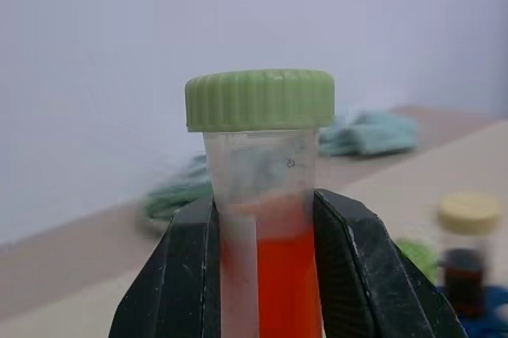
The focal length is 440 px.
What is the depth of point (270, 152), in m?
0.09
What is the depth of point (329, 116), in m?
0.09
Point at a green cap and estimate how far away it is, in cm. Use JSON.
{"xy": [260, 101], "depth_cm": 8.4}
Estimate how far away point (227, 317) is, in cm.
9.7
